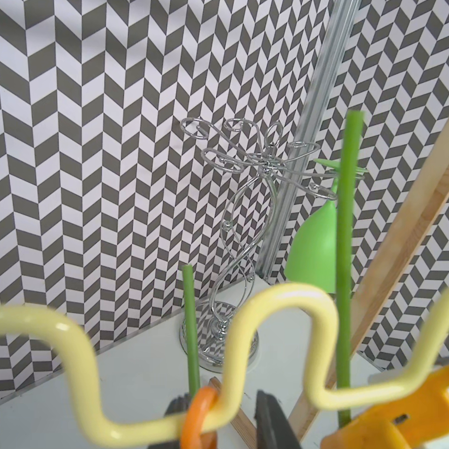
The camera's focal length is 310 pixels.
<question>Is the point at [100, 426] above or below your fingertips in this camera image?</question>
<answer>below</answer>
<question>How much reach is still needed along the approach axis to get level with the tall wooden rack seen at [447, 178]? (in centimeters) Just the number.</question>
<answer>14.5</answer>
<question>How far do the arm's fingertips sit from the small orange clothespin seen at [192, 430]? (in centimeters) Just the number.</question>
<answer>2.1</answer>
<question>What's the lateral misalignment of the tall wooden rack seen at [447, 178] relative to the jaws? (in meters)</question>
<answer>right 0.166</answer>
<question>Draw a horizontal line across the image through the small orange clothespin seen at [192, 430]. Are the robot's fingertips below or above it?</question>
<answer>above</answer>
